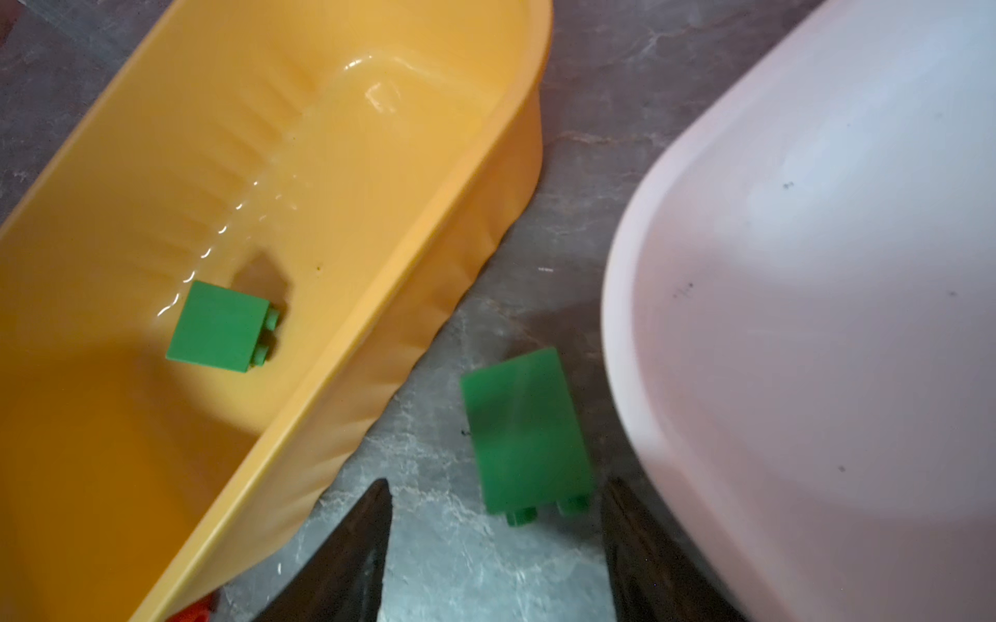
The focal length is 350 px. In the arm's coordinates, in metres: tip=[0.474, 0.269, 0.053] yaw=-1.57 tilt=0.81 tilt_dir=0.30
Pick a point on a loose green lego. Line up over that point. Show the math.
Loose green lego: at (525, 430)
Spot straight below the gripper: (494, 496)
Offset right in the picture ~ 0.010 m
Offset up in the picture ~ 0.017 m
Picture right, in the arm's axes = (cos(yaw), sin(yaw)) = (cos(-1.57), sin(-1.57)) = (0.001, -1.000)
Picture up, in the arm's axes = (-sin(yaw), cos(yaw)) = (1.000, 0.001)
Move = offset right * picture right + offset up * picture up = 0.010 * (0.001, -1.000) + 0.017 * (1.000, 0.001) = (0.017, -0.010) m
Target = tip + move = (0.474, 0.269) + (0.017, -0.010) = (0.491, 0.259) m
Distance to move = sqrt(0.017**2 + (-0.010)**2) = 0.01972 m
Lined up to begin with (within 0.02 m)? 0.01972 < 0.02, so yes
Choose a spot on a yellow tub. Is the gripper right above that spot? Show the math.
Yellow tub: at (377, 161)
Spot straight below the gripper: (494, 496)
Offset right in the picture ~ -0.066 m
Offset up in the picture ~ 0.136 m
Picture right, in the arm's axes = (cos(yaw), sin(yaw)) = (cos(-1.57), sin(-1.57)) = (0.001, -1.000)
Picture up, in the arm's axes = (-sin(yaw), cos(yaw)) = (1.000, 0.001)
Move = offset right * picture right + offset up * picture up = -0.066 * (0.001, -1.000) + 0.136 * (1.000, 0.001) = (0.136, 0.066) m
Target = tip + move = (0.474, 0.269) + (0.136, 0.066) = (0.610, 0.335) m
Distance to move = sqrt(0.136**2 + 0.066**2) = 0.151 m
Lined up (within 0.02 m)? 0.151 >= 0.02, so no
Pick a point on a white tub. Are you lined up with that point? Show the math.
White tub: at (808, 270)
Spot straight below the gripper: (494, 496)
Offset right in the picture ~ 0.100 m
Offset up in the picture ~ 0.063 m
Picture right, in the arm's axes = (cos(yaw), sin(yaw)) = (cos(-1.57), sin(-1.57)) = (0.001, -1.000)
Picture up, in the arm's axes = (-sin(yaw), cos(yaw)) = (1.000, 0.001)
Move = offset right * picture right + offset up * picture up = 0.100 * (0.001, -1.000) + 0.063 * (1.000, 0.001) = (0.063, -0.100) m
Target = tip + move = (0.474, 0.269) + (0.063, -0.100) = (0.537, 0.169) m
Distance to move = sqrt(0.063**2 + (-0.100)**2) = 0.118 m
Lined up (within 0.02 m)? 0.118 >= 0.02, so no
